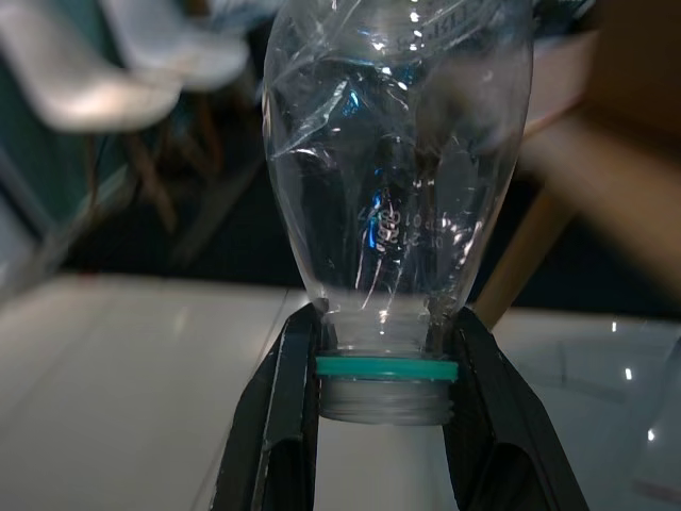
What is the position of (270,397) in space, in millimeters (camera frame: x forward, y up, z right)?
(71, -24, -12)

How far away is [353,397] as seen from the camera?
0.270 feet

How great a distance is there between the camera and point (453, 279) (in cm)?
8.9

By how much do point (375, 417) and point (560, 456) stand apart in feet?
0.104

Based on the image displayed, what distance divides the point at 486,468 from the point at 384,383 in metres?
0.022

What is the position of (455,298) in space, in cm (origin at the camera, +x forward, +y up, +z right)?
(8.9, -1.0, 2.3)

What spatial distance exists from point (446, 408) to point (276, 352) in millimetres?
34

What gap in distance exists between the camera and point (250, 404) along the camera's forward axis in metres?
0.072

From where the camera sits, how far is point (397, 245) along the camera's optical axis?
0.088 meters

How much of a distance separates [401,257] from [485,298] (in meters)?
0.614

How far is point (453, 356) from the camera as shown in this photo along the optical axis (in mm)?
88

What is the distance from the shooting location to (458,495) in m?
0.081

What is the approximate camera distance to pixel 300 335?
8.5 centimetres

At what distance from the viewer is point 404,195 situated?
0.087 meters

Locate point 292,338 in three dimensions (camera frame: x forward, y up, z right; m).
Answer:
(0.084, -0.017, -0.010)

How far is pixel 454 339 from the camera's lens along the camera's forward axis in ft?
0.286
